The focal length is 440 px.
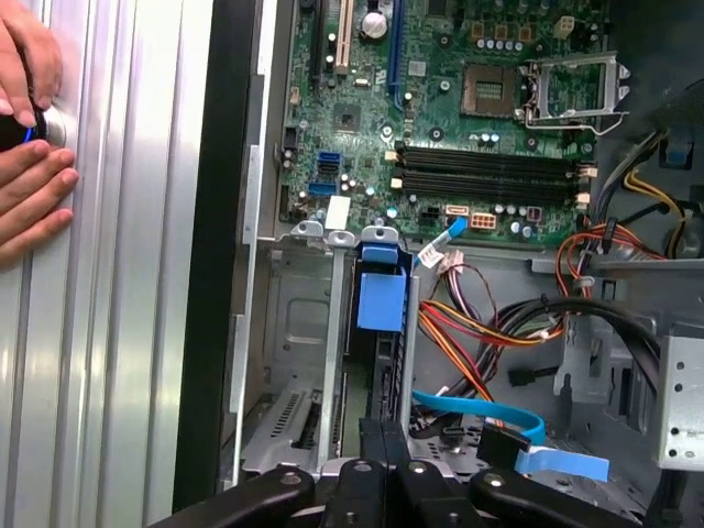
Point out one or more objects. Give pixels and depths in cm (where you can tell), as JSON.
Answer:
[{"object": "drive cage", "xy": [288, 330], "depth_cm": 36.0}, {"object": "blue flat cable", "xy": [486, 407]}]

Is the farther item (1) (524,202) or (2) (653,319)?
(1) (524,202)

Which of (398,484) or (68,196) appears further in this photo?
(68,196)

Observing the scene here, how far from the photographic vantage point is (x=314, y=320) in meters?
0.360

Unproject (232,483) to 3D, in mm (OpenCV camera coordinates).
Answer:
(-54, 97, 195)

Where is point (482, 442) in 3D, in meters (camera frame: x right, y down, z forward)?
(0.047, 0.062, 0.156)

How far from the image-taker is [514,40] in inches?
13.41

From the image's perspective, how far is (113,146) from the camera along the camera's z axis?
365 millimetres

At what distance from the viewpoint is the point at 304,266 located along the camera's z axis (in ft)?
1.179

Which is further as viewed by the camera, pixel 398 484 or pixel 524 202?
pixel 524 202

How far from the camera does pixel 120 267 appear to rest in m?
0.366

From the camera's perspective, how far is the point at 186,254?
36.5cm

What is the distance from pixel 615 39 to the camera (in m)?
0.335

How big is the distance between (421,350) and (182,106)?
11.25 inches

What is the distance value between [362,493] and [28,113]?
1.282 ft

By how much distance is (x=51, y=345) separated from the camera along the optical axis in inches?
14.38

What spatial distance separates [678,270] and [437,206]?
0.162m

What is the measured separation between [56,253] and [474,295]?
0.353 metres
